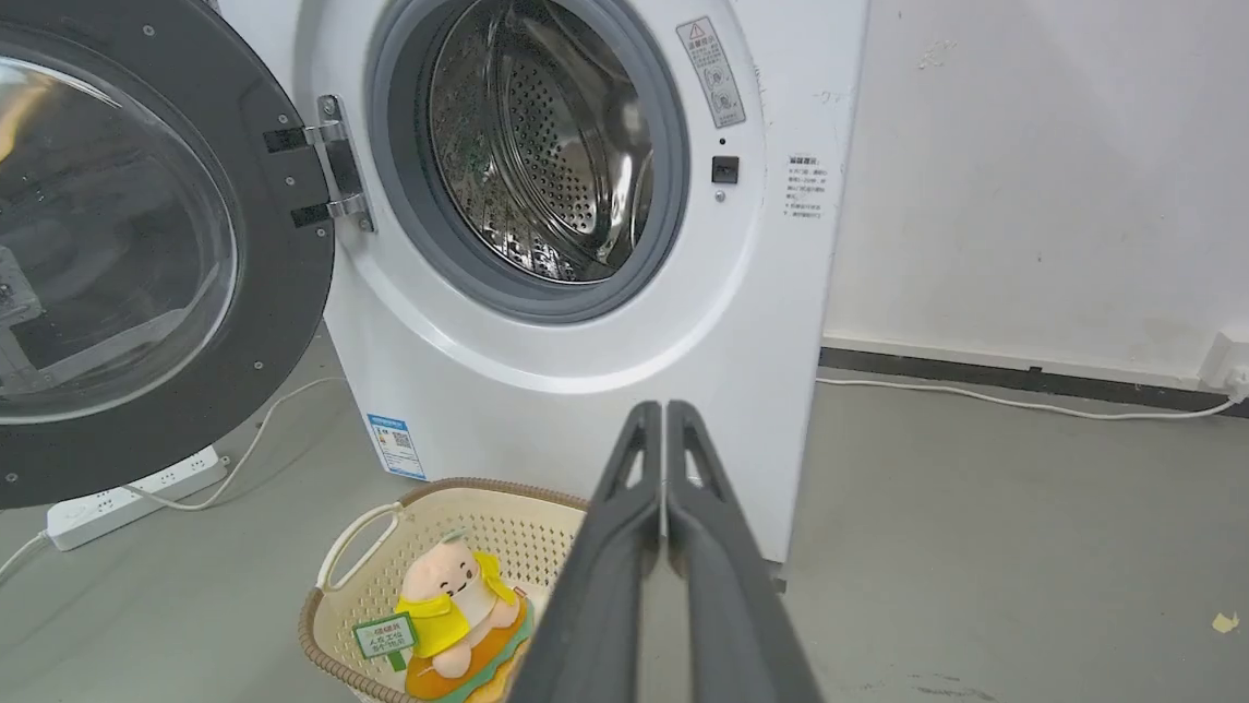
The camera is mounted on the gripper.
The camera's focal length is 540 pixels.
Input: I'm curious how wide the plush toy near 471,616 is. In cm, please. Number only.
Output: 13.1
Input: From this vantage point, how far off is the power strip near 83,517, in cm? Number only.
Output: 76.7
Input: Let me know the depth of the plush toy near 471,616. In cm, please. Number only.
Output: 51.6
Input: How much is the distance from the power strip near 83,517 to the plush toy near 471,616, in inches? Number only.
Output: 28.7
